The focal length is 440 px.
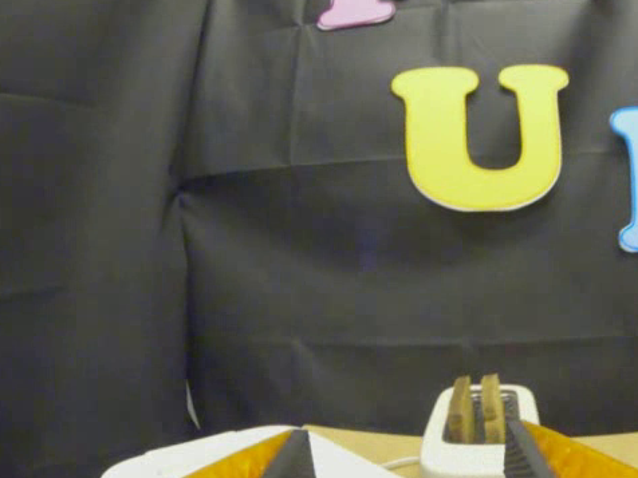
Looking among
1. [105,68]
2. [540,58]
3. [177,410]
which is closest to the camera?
[540,58]

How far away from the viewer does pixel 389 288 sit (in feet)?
2.677

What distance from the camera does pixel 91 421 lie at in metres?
0.744

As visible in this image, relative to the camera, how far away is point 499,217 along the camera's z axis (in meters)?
0.725

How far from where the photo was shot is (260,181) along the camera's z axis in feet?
3.055

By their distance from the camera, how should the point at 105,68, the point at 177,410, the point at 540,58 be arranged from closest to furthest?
the point at 540,58, the point at 105,68, the point at 177,410

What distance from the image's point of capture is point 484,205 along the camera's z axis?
733 millimetres

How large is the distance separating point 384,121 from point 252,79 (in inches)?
14.98

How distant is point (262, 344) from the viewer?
36.42 inches

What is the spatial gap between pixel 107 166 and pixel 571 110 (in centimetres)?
96.2

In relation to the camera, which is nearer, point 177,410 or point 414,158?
point 414,158

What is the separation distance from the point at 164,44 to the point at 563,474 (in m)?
1.195

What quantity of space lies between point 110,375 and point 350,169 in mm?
715

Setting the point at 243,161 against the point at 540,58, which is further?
the point at 243,161

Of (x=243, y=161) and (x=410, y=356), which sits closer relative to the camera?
(x=410, y=356)

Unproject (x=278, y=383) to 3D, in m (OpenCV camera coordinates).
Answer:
(-0.103, 0.366, 0.913)

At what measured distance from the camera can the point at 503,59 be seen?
0.732 m

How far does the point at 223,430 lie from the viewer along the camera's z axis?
98.1 cm

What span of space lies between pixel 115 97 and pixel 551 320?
3.497 ft

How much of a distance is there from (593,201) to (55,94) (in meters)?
1.085

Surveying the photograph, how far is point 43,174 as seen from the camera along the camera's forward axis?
71.9cm

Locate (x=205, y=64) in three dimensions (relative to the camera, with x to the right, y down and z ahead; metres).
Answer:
(-0.324, -0.524, 1.042)

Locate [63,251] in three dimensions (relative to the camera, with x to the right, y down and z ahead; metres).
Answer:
(-0.523, 0.024, 0.758)
